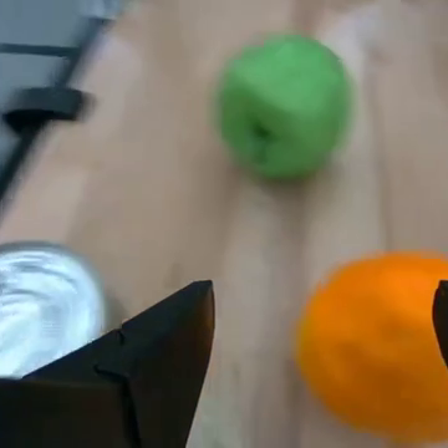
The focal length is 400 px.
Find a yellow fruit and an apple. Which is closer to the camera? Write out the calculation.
Yellow fruit: pixel (371, 362), depth: about 12.5 cm
Apple: pixel (285, 82), depth: about 19.1 cm
Compare the depths: 12.5 < 19.1
Closer: yellow fruit
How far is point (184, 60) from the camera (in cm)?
30.4
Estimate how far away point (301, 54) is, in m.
0.193
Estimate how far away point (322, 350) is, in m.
0.134
